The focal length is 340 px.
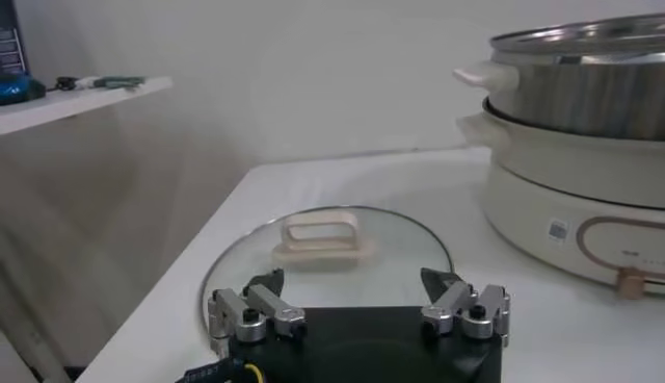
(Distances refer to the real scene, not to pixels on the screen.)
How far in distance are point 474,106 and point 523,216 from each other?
1.258ft

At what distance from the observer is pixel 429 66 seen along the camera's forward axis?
65.0 centimetres

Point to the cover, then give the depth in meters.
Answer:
(395, 260), 0.400 meters

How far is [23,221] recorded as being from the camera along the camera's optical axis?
913 millimetres

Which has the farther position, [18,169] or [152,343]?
[18,169]

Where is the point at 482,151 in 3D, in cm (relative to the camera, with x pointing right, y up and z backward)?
(29.9, 9.1, -68.0)

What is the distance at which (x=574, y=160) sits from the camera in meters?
0.293

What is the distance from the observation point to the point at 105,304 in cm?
102.6

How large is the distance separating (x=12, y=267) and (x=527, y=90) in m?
1.340

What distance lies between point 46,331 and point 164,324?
3.657 feet

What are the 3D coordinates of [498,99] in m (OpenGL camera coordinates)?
(0.174, 0.102, -0.357)

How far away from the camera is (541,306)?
12.30 inches

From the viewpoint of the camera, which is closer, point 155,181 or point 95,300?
point 155,181

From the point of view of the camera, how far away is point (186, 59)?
690mm

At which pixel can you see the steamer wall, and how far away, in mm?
(582, 95), 270 mm

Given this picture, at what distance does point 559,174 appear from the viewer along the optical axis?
12.10 inches

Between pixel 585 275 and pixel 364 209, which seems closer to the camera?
pixel 585 275

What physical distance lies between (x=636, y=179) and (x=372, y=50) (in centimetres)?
49.2

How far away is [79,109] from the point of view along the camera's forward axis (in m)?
0.415
